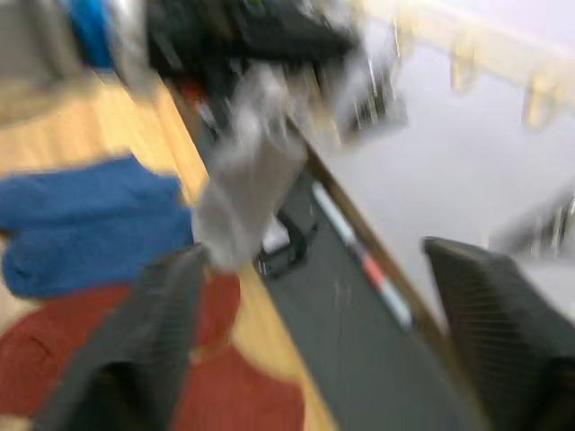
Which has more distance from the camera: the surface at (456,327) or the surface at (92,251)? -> the surface at (92,251)
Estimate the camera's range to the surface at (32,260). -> 285 mm
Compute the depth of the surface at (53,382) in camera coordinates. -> 232 mm
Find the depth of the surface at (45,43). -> 165 mm
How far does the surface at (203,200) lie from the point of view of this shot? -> 306 mm
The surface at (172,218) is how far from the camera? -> 361 mm
